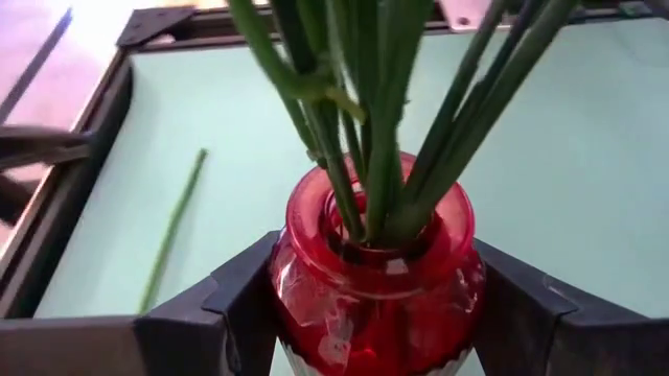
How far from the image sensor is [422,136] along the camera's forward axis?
0.240 metres

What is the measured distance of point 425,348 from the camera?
0.070 m

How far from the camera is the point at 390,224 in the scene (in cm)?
7.1

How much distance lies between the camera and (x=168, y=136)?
0.255 metres

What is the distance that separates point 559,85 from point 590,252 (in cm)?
13.9

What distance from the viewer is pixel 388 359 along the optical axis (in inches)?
2.74

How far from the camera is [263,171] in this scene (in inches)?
9.11

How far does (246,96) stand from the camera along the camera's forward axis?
271mm

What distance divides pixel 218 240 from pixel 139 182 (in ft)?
0.261

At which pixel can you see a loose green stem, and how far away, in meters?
(171,230), 0.211 meters

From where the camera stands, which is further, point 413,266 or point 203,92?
point 203,92

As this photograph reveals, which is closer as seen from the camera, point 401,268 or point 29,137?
point 401,268

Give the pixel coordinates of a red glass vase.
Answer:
[377, 282]

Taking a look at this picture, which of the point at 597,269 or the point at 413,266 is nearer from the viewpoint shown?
the point at 413,266

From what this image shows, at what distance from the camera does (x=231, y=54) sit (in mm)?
301

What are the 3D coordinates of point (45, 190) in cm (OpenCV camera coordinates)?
(-18.9, 0.0, 21.7)

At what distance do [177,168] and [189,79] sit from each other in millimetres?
92

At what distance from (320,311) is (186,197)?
18.1cm

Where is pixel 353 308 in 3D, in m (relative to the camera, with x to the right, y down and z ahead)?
(0.003, 0.025, 0.071)
